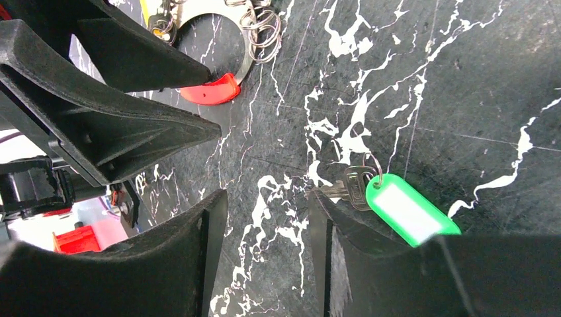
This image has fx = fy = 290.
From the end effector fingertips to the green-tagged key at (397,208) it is 0.065 meters.
